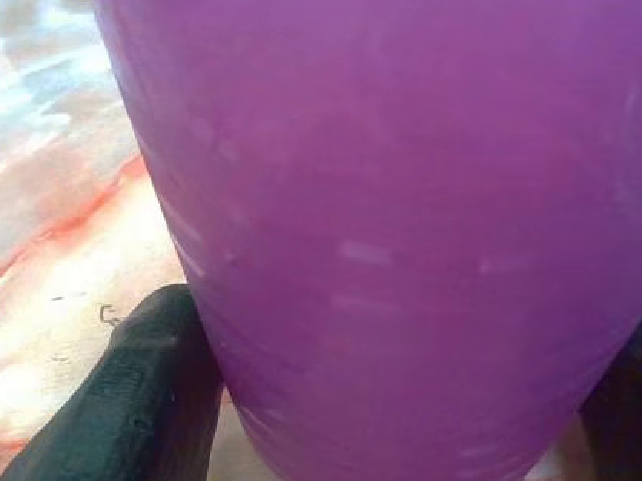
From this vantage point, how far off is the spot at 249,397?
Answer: 8.3 cm
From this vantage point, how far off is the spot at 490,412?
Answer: 6.9 cm
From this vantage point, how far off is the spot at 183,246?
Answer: 6.9 cm
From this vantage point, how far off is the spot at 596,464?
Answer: 8.4 cm
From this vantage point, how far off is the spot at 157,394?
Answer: 6.7 cm
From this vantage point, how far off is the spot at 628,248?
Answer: 6.1 cm
